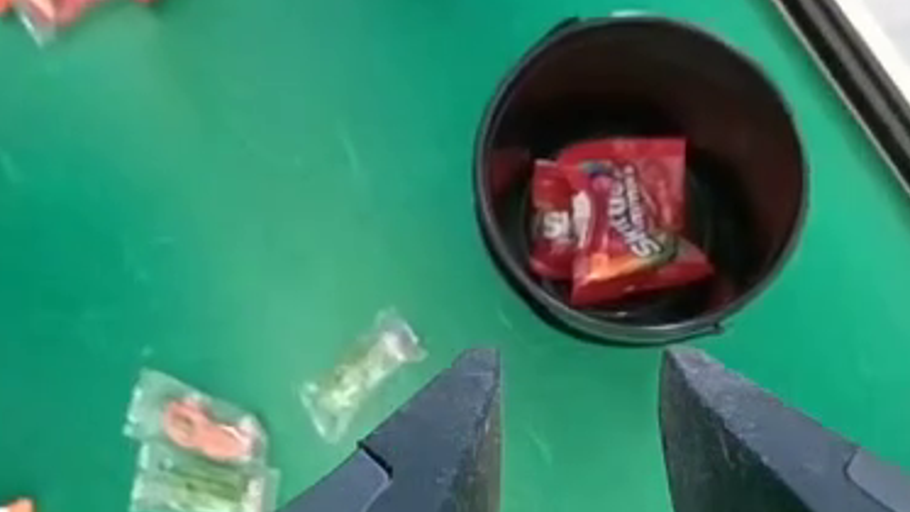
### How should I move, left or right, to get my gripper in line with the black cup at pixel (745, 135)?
right

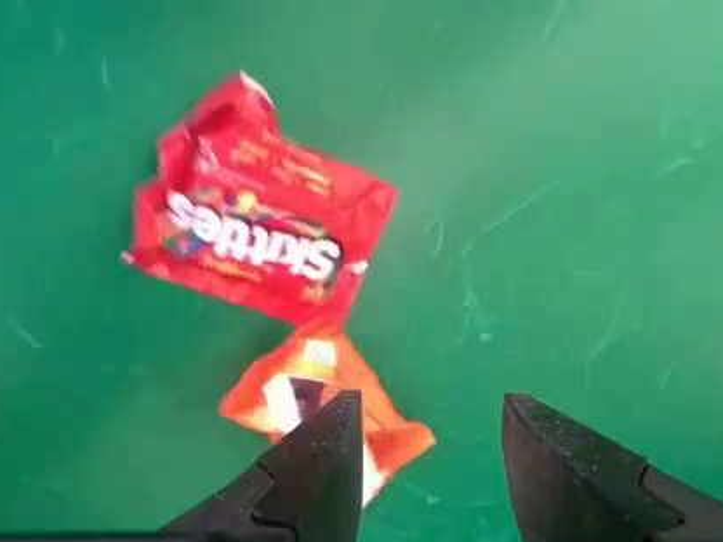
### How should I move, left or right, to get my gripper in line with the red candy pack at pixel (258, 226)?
left

